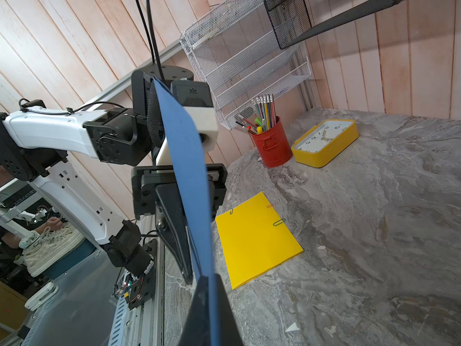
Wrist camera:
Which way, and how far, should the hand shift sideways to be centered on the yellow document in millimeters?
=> From here, 103 millimeters to the right.
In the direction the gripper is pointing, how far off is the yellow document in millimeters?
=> It's 254 millimeters.
